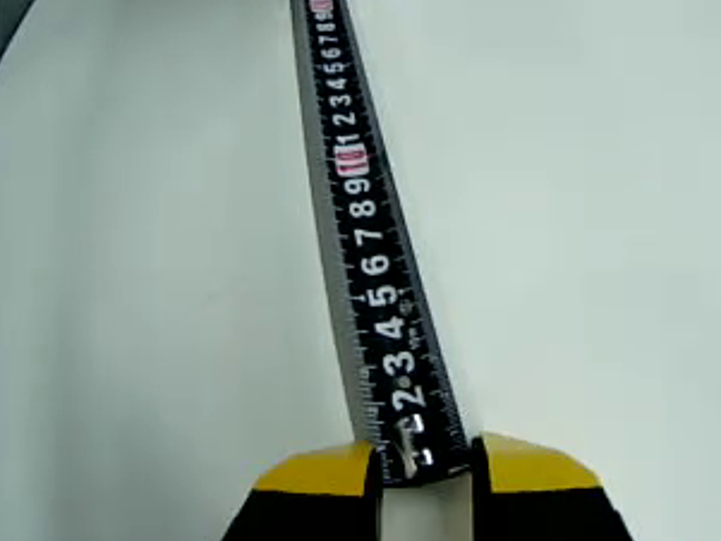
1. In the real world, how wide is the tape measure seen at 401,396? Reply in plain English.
2.7 cm, roughly.
